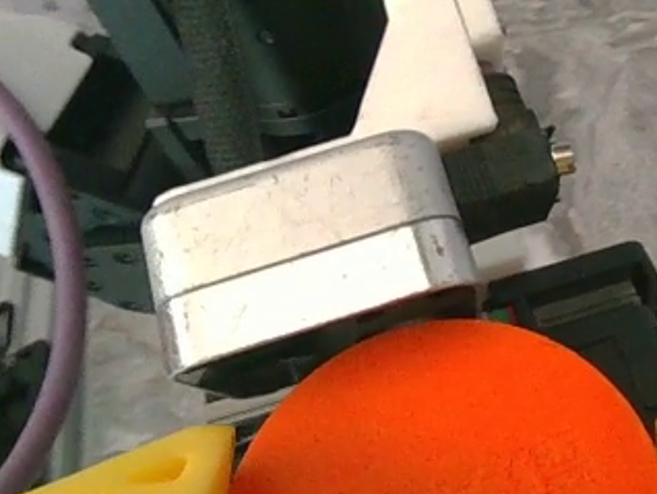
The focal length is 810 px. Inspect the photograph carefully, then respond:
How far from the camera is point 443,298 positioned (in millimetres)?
103

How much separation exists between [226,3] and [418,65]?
6.5cm

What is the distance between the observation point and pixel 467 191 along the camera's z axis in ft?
0.372

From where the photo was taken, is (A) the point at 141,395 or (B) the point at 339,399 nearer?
(B) the point at 339,399

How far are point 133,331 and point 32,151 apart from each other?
1.275 ft

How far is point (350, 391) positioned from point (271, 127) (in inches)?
4.60

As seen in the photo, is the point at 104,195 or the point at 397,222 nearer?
the point at 397,222

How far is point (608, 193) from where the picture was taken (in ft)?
1.525

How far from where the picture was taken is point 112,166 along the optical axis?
0.783 feet

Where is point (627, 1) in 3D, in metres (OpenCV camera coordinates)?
(0.220, -0.182, 0.561)

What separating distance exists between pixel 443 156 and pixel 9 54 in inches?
6.72

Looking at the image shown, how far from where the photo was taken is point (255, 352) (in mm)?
105

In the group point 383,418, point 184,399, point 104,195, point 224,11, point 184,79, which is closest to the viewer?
point 383,418

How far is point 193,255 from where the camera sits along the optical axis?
0.107m

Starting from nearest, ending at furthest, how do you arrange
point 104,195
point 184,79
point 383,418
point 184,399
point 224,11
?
point 383,418
point 224,11
point 184,79
point 104,195
point 184,399

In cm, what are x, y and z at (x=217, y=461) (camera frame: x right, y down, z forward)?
(-1.1, 2.2, 8.8)

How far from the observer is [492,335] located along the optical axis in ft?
0.307

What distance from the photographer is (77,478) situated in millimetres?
85

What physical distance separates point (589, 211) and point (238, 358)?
0.396m

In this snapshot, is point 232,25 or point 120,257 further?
point 120,257

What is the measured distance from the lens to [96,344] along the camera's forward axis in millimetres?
612

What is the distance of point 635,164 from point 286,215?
0.412 meters

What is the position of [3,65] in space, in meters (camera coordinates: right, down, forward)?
(-0.092, -0.052, 0.238)
